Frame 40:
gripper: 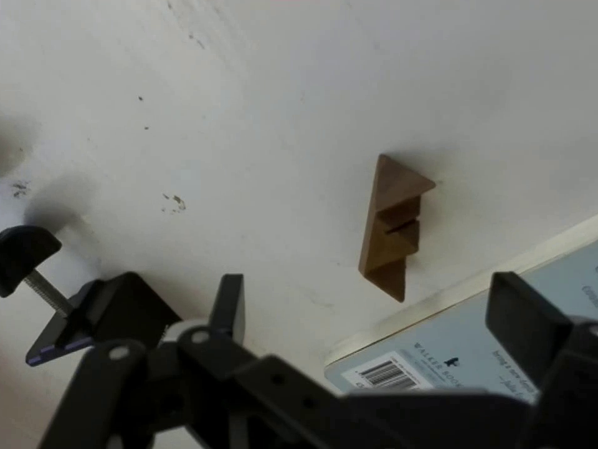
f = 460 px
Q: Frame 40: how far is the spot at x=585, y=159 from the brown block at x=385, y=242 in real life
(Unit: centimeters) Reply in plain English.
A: Approximately 8.4 cm.
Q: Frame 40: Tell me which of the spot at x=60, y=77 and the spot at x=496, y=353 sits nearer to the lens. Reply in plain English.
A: The spot at x=60, y=77, by the look of it.
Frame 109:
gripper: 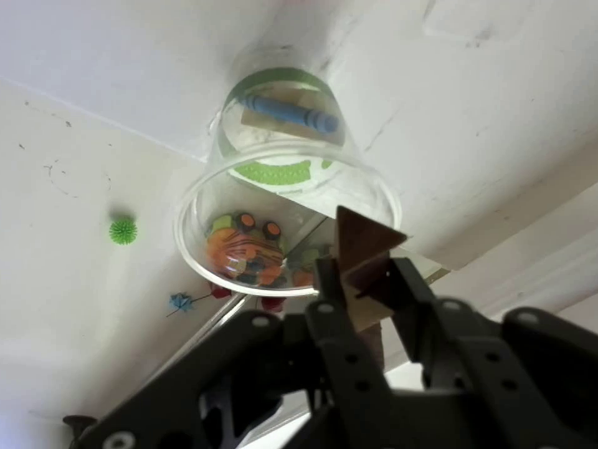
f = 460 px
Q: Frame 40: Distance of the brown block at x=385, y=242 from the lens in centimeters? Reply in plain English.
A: 18.8 cm, roughly.
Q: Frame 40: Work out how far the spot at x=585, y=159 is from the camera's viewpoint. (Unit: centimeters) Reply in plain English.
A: About 18.3 cm from the camera.
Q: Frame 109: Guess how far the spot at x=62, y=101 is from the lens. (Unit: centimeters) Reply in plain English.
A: Approximately 26.3 cm.
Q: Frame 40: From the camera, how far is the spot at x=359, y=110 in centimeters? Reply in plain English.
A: Estimated at 18.1 cm.
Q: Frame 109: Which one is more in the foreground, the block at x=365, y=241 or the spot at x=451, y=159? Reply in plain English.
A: Pretty sure it's the block at x=365, y=241.
